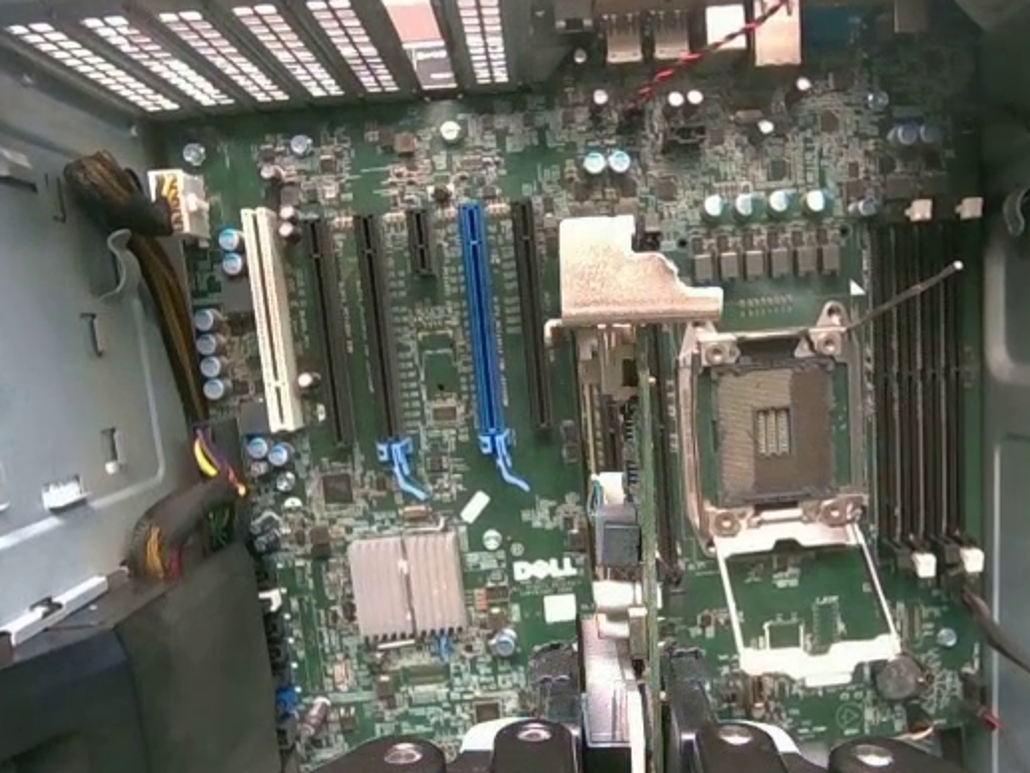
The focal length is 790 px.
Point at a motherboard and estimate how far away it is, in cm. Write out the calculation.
Pixel: (445, 427)
Edge pixels: (210, 402), (976, 368)
Size in the image = sqrt((976 - 210)^2 + (402 - 368)^2) = 767 px
Actual size ≈ 31.7 cm
Depth = focal length * actual size / size in the image = 790 * 31.7 / 767 = 32.7 cm
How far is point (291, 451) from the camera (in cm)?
31.9
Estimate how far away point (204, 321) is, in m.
0.306
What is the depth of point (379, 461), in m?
0.323
